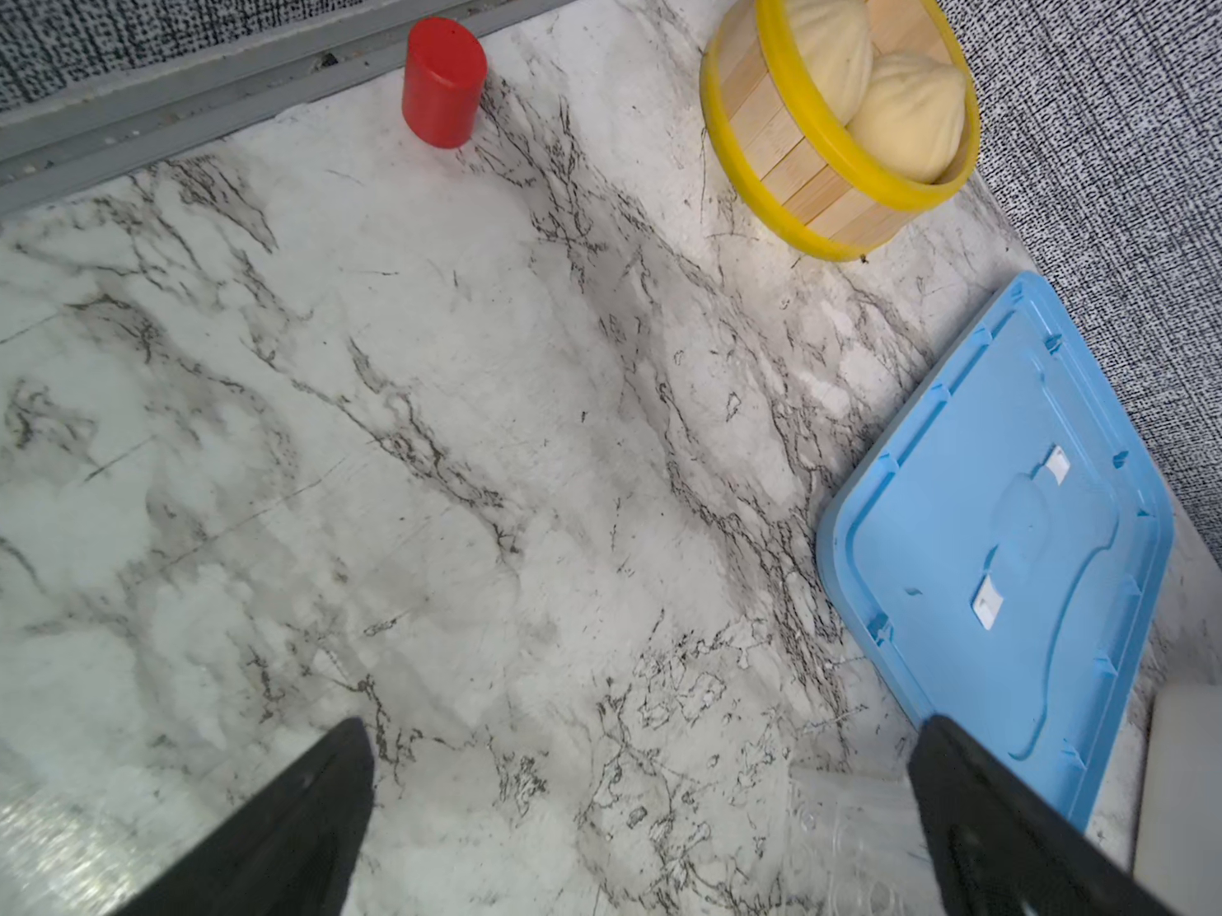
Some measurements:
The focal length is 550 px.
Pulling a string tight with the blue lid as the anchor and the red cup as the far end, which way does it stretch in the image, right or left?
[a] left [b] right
[a] left

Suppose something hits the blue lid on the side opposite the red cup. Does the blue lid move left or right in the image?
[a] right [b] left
[b] left

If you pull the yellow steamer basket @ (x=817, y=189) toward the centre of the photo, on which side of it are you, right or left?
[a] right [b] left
[b] left

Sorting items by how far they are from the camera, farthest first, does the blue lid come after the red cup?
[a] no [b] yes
[a] no

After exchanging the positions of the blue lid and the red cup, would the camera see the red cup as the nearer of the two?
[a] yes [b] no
[b] no

